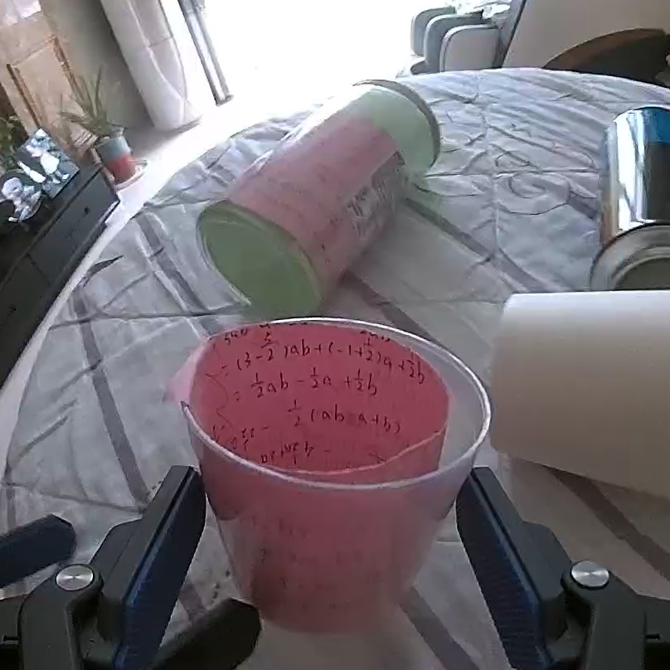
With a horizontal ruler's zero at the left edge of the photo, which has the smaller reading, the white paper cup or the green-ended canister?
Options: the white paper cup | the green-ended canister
the green-ended canister

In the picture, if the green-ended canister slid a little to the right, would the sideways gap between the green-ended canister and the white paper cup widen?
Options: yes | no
no

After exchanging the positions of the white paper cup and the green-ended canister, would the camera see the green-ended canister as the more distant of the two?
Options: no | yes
no

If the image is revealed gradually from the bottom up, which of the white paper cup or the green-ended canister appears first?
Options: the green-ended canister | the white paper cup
the white paper cup

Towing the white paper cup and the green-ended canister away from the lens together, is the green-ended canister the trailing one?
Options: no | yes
no

